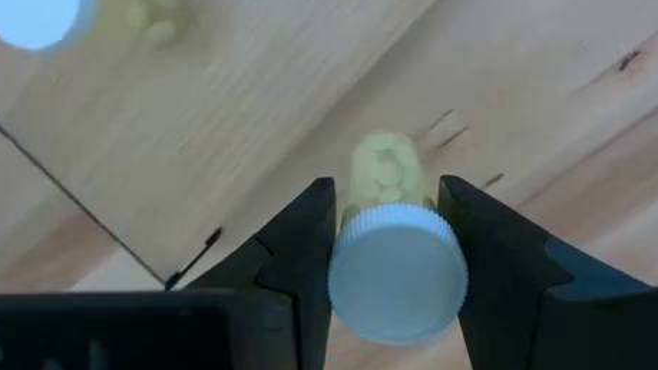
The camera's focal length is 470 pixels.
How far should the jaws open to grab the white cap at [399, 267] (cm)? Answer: 2.5 centimeters.
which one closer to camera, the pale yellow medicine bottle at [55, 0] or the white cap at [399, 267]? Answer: The white cap.
